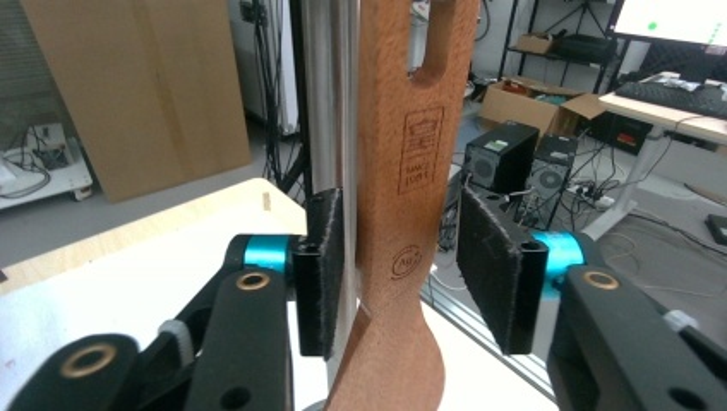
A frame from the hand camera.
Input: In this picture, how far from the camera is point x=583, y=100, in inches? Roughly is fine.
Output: About 89 in.
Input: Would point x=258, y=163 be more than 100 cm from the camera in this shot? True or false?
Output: true
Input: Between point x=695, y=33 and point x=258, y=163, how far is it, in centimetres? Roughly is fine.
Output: Approximately 194 cm.
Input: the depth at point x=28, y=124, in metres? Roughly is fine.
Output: I'd estimate 2.12 m.
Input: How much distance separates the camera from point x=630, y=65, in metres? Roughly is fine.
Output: I'd estimate 2.26 m.
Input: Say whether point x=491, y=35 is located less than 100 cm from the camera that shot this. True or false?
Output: false
